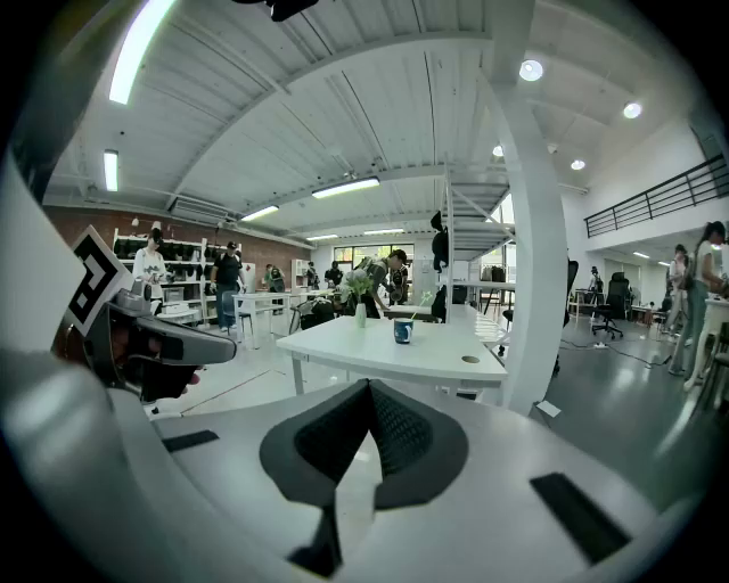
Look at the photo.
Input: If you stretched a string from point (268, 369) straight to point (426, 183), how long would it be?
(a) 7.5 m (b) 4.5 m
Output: b
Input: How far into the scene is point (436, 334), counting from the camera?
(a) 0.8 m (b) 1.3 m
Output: a
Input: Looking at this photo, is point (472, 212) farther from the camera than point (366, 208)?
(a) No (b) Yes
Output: a
